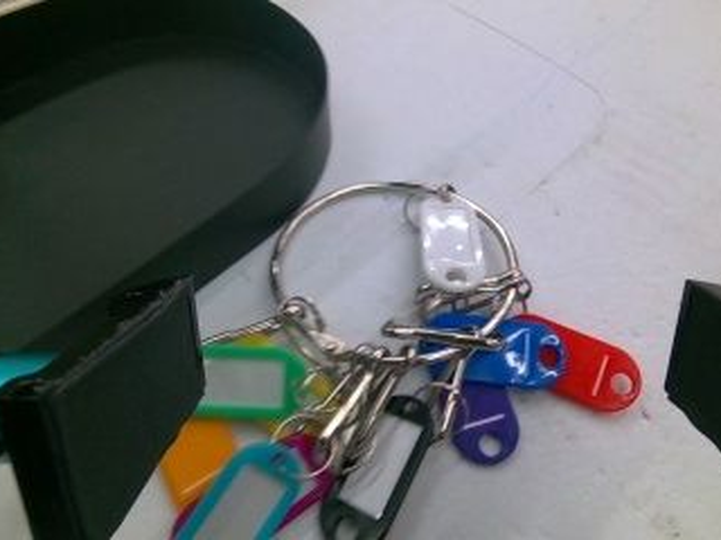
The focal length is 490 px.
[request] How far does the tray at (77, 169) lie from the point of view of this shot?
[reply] 21.2 cm
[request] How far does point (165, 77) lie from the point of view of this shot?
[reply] 24.3 cm
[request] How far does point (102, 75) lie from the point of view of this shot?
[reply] 24.3 cm
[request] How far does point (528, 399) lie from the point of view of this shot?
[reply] 15.8 cm
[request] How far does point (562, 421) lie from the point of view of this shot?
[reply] 15.4 cm
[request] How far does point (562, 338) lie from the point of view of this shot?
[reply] 16.0 cm
